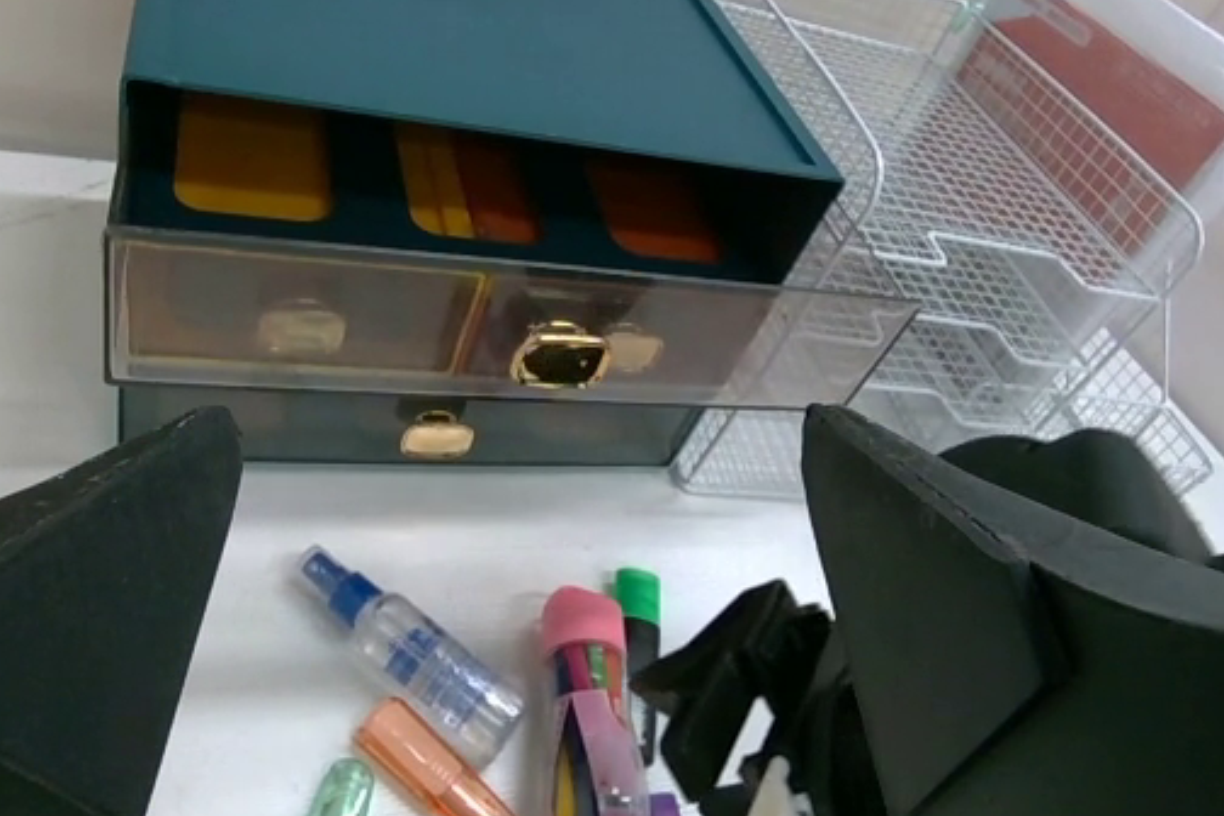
the on-screen vertical direction for getting the bottle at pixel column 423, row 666 to the box at pixel column 450, row 163 is up
Centring the bottle horizontally in the photo means moving it to the right.
